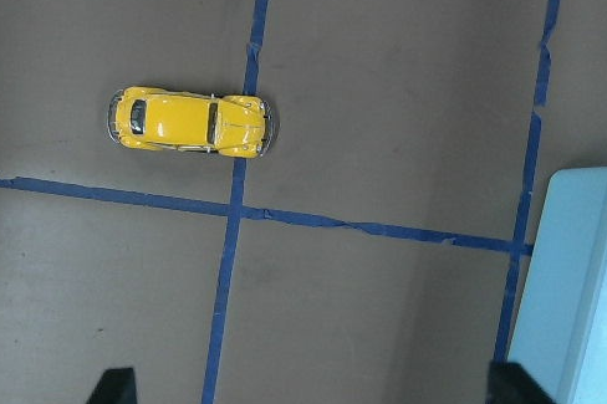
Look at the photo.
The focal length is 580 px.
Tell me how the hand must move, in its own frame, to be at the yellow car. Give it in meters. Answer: left by 0.100m, up by 0.073m and forward by 0.272m
